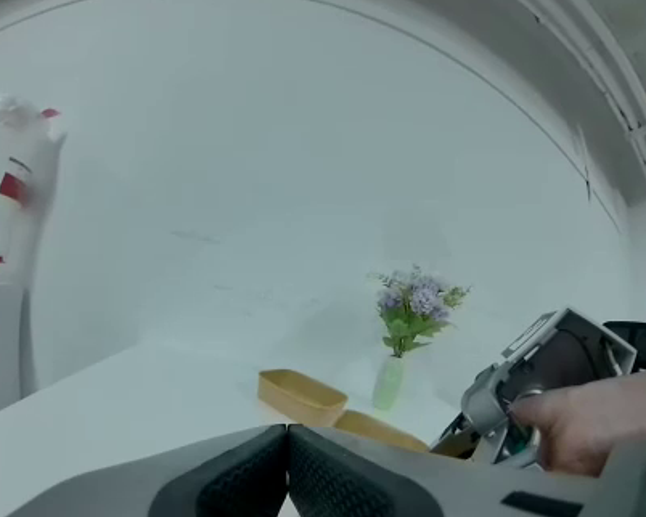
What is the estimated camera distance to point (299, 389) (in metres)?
0.468

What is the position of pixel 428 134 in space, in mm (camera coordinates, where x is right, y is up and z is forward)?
(379, 452, 842)

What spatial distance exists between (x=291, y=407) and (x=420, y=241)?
2.029 ft

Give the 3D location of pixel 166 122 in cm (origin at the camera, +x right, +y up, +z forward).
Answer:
(-43.3, 41.9, 59.9)

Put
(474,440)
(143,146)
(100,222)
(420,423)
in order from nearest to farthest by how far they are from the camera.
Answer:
1. (474,440)
2. (420,423)
3. (100,222)
4. (143,146)

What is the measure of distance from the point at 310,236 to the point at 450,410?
63.6 cm

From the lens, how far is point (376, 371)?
26.13 inches

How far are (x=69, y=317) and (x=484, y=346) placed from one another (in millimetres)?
1365

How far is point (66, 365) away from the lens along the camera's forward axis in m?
0.417

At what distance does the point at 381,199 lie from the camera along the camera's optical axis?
741mm

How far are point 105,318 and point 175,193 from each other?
0.392m

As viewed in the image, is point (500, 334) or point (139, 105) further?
point (500, 334)

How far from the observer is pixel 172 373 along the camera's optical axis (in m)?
0.390

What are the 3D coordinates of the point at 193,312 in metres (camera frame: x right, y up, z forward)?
(-0.327, -0.129, 0.549)

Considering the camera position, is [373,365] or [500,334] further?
[500,334]

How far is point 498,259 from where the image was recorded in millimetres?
867

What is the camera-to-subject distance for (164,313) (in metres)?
0.528

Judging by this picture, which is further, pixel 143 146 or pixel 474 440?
pixel 143 146

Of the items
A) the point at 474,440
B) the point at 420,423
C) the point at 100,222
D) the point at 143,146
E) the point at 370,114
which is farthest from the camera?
the point at 370,114

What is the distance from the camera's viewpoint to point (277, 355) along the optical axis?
0.592 meters

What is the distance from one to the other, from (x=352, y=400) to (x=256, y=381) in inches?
9.15

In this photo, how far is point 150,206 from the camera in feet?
1.824

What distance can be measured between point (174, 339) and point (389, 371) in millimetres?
538
